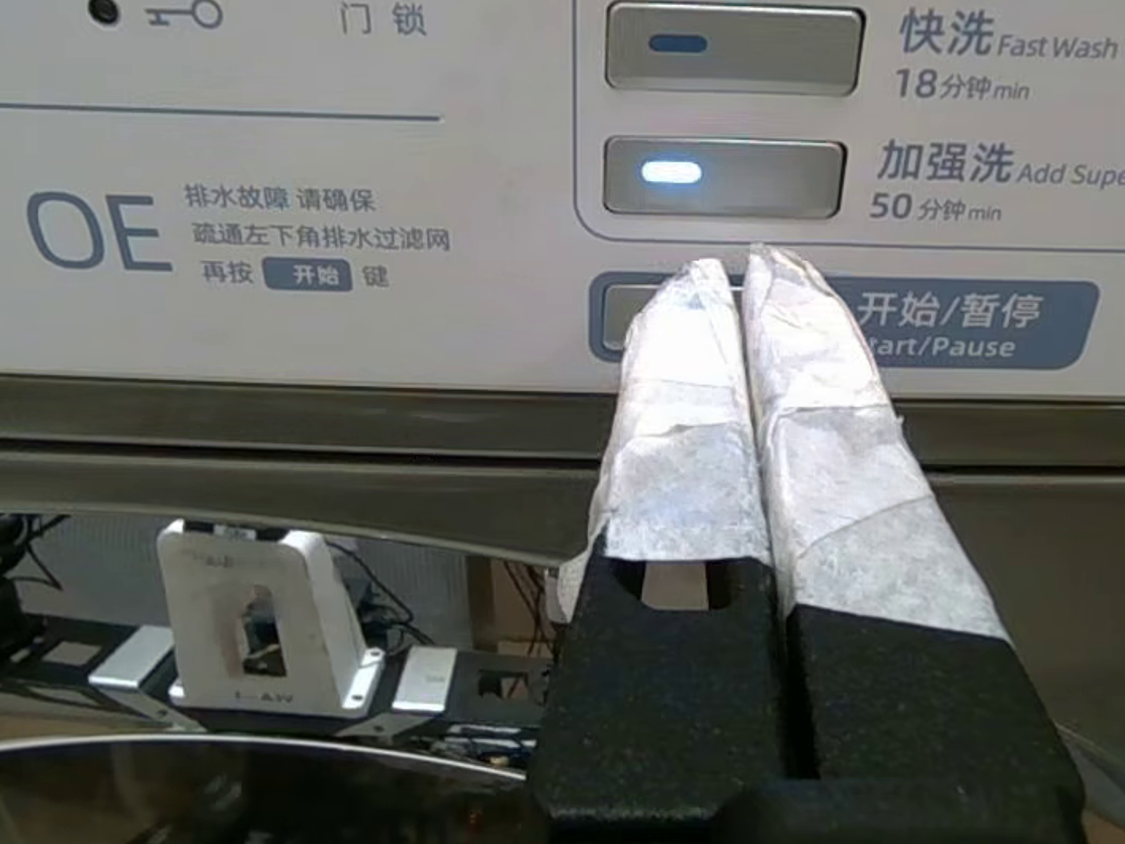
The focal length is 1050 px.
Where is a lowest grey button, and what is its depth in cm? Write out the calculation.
Pixel: (672, 175)
Edge pixels: (604, 174), (839, 181)
Span in pixels = √((839 − 604)² + (181 − 174)²) = 235 px
True span ≈ 3.0 cm
Distance = focal length × true span ÷ span in pixels = 1050 × 3.0 ÷ 235 = 13.4 cm
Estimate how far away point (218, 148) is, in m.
0.128
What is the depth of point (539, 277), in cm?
13.7
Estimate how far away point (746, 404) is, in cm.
10.5
